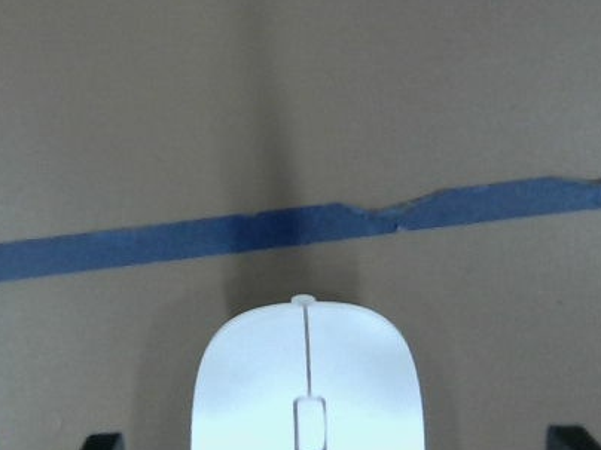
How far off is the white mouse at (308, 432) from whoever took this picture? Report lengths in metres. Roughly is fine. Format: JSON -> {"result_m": 0.17}
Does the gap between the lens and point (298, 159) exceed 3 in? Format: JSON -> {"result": true}
